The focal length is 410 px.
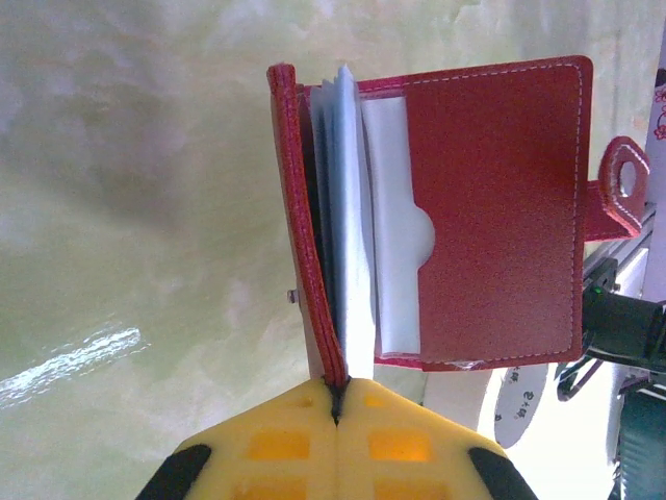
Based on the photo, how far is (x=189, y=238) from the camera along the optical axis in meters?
0.130

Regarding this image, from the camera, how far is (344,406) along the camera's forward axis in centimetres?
7.7

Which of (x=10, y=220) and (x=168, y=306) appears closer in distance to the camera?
(x=10, y=220)

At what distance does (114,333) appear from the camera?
0.120 m

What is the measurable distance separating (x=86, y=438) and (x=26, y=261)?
56 millimetres

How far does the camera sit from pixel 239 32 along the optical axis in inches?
5.07

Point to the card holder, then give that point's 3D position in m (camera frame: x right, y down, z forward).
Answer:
(489,208), at (0.050, -0.013, 0.131)

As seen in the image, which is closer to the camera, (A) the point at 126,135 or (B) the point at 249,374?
(A) the point at 126,135

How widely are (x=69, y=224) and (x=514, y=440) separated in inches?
11.24

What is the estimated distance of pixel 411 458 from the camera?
6.7cm

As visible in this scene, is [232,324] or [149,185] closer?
[149,185]

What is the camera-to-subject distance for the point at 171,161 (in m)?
0.122

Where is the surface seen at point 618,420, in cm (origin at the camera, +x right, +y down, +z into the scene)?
(49.7, 29.6, 70.4)

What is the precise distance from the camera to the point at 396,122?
0.127 m

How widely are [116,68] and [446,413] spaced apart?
227mm

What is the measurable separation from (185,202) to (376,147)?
0.062 metres

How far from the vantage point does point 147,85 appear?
4.47 inches

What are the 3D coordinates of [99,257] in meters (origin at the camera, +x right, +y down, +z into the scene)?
(-0.065, 0.002, 0.113)
